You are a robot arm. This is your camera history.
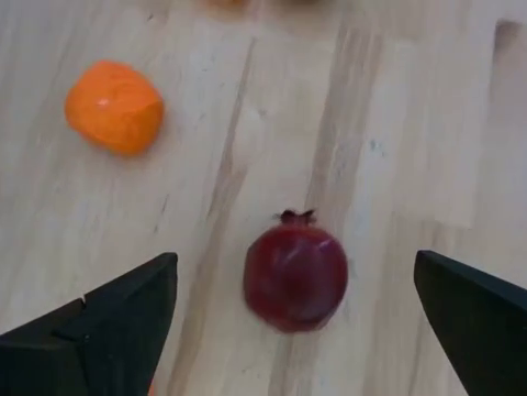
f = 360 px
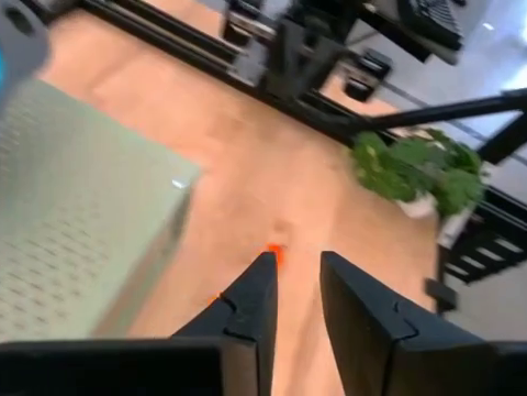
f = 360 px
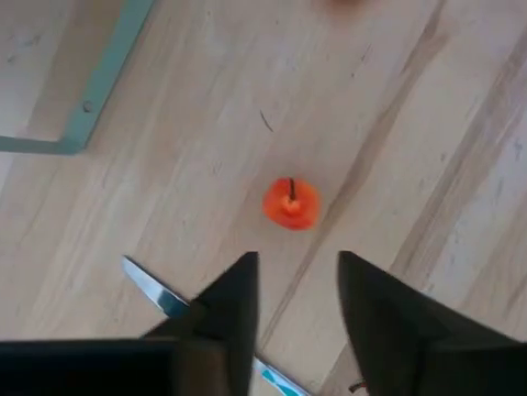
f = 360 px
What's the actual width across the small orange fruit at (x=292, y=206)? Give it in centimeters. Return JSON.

{"result_cm": 3.2}

